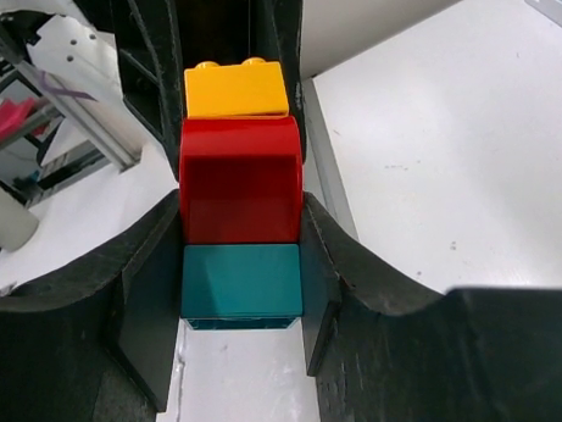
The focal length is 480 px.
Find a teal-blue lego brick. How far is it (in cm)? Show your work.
Position in the image: (239, 284)
Endpoints: (241, 244), (241, 328)
Apparent span = 328 - 244 = 84 px
Actual span: about 2.2 cm
Distance from the camera = focal length * actual span / apparent span = 480 * 2.2 / 84 = 12.6 cm
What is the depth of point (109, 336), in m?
0.07
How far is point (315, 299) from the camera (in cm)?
9.6
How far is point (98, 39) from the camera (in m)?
0.51
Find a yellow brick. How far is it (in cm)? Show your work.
Position in the image: (249, 88)
Endpoints: (185, 89), (284, 86)
Apparent span = sqrt((284 - 185)^2 + (89 - 86)^2) = 99 px
Actual span: about 3.0 cm
Distance from the camera = focal length * actual span / apparent span = 480 * 3.0 / 99 = 14.5 cm
